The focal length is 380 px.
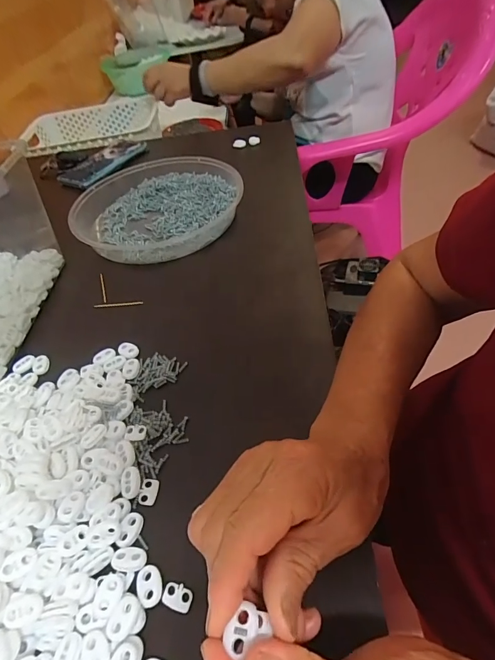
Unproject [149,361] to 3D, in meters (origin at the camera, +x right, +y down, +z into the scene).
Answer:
(-0.095, 0.031, 0.367)

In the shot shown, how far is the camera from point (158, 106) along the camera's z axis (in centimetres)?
92.4

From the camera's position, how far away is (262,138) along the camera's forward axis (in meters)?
0.681

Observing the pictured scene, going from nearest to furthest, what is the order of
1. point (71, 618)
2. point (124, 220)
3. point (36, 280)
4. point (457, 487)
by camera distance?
1. point (71, 618)
2. point (457, 487)
3. point (36, 280)
4. point (124, 220)

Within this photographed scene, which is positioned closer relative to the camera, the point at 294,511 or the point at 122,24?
the point at 294,511

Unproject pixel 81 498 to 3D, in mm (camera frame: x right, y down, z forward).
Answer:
(-119, 121, 274)

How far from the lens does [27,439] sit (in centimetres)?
29.7

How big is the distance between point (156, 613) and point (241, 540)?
0.383 ft

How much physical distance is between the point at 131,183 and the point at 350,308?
46.8 centimetres

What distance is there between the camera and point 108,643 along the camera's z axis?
0.714 ft

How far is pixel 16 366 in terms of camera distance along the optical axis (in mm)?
380

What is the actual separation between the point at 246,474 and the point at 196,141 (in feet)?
2.127

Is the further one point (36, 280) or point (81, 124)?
point (81, 124)

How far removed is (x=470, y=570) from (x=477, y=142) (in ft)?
7.909

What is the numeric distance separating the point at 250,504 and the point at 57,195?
2.535 ft

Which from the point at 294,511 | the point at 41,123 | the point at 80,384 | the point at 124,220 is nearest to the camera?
the point at 294,511

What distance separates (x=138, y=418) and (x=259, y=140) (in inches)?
21.87

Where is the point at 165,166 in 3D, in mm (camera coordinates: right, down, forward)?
(-127, -254, 592)

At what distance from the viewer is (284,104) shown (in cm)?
111.8

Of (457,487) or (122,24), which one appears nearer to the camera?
(457,487)

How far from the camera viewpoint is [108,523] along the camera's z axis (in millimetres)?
258

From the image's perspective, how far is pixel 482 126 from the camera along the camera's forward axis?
200.6 centimetres

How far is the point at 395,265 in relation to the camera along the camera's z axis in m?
0.336
